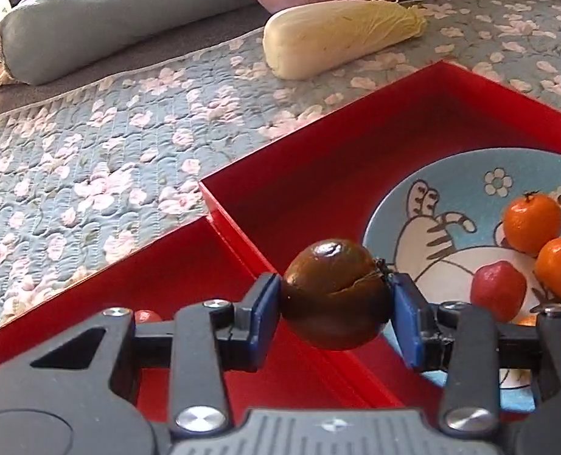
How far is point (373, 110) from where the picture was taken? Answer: 0.343m.
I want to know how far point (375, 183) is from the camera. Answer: 0.346m.
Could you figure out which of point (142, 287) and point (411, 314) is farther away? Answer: Point (142, 287).
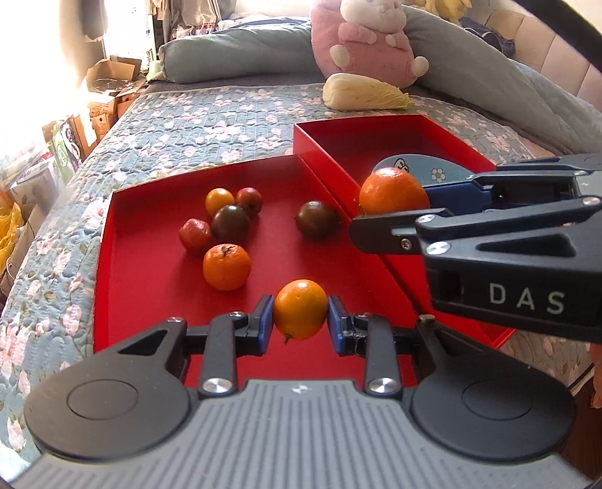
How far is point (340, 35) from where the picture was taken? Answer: 0.580m.
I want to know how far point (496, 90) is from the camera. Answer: 0.616m.
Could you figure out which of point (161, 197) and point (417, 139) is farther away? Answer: Point (417, 139).
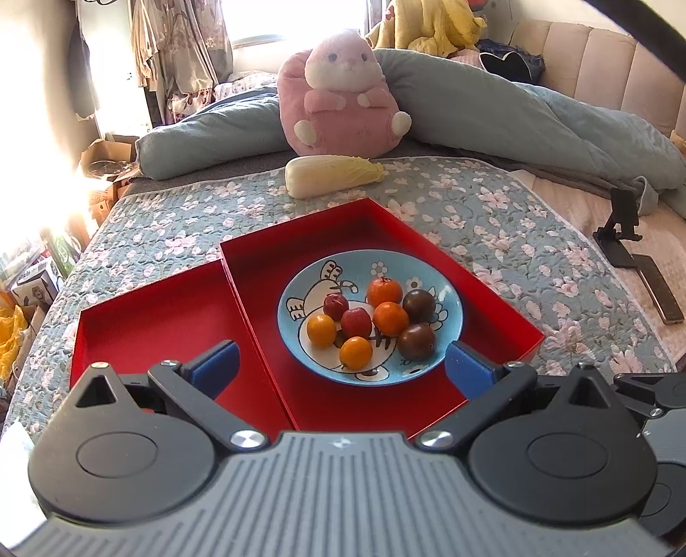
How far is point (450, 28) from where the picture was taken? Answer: 1.351m.
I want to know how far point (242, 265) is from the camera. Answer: 0.426m.
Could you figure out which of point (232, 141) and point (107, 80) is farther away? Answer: Point (107, 80).
